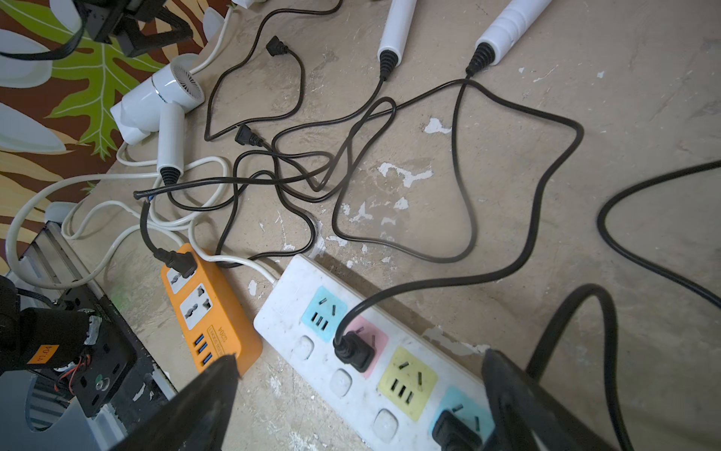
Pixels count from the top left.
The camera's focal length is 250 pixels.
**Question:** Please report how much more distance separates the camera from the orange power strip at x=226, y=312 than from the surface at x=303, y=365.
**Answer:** Around 4.3 centimetres.

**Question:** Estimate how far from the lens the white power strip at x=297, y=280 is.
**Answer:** Around 24.3 centimetres.

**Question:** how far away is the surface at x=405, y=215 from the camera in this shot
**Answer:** Around 26.6 centimetres.

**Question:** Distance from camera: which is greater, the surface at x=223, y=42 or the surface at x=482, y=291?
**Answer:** The surface at x=223, y=42.

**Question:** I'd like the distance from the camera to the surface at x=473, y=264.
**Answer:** Around 22.9 centimetres.

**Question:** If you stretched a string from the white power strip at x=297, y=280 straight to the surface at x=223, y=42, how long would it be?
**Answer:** Around 54.9 centimetres.

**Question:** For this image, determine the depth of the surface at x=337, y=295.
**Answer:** Around 22.5 centimetres.

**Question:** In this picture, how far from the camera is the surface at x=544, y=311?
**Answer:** Around 20.0 centimetres.

